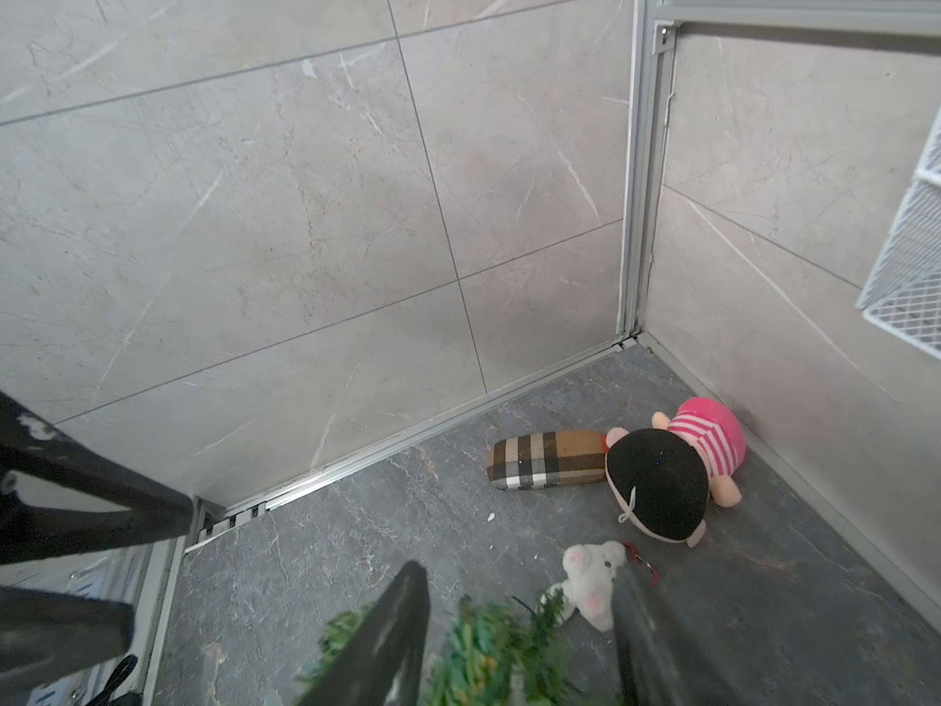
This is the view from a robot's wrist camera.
<question>Is the white plush toy at a distance of less than 200 mm from the tips of the gripper fingers?</question>
<answer>Nope</answer>
<question>Find: distance between gripper tips and the plaid case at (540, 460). I need it in mm. Answer in a sentence.</question>
<answer>From the fingertips, the distance to the plaid case comes to 396 mm.</answer>
